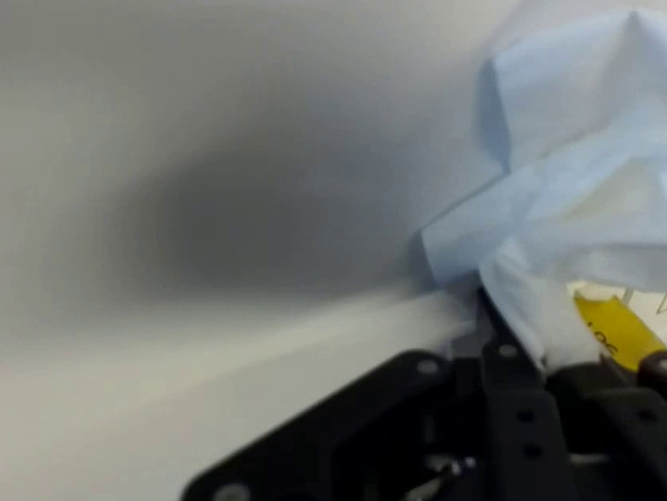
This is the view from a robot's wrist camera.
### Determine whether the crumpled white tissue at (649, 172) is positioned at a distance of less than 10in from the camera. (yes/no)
Yes.

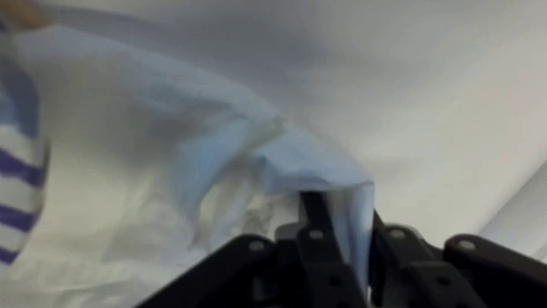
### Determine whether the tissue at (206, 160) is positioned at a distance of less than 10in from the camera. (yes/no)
Yes.

